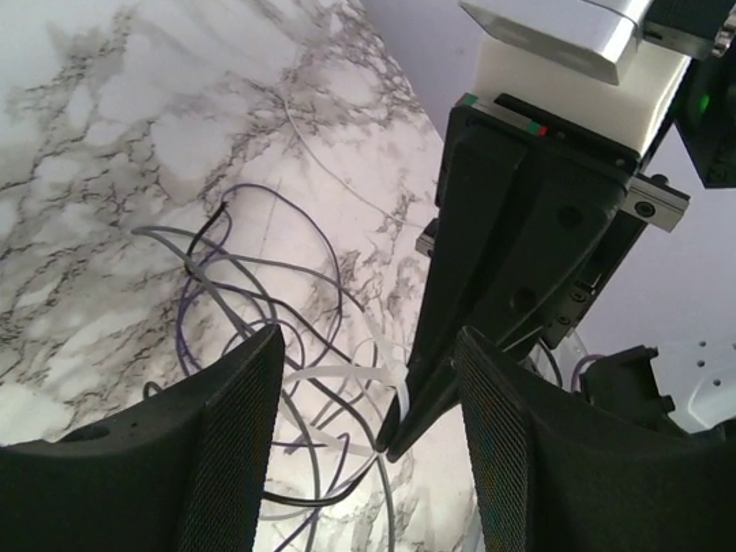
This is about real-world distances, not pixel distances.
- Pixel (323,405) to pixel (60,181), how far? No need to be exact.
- The distance from pixel (323,405) to pixel (60,181) is 19 cm.
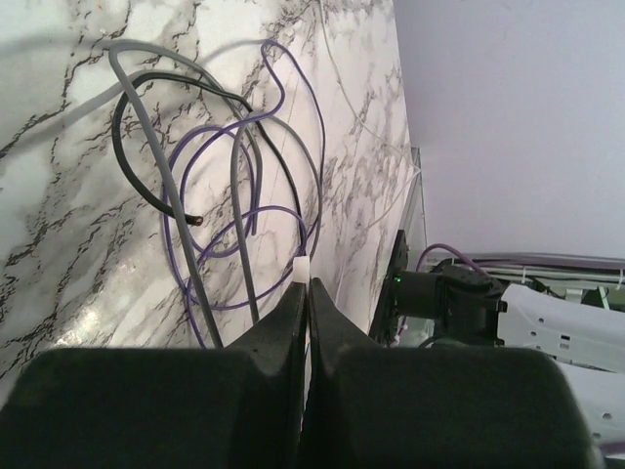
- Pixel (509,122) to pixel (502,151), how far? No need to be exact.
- The distance from pixel (509,122) to pixel (502,151) is 6 cm.
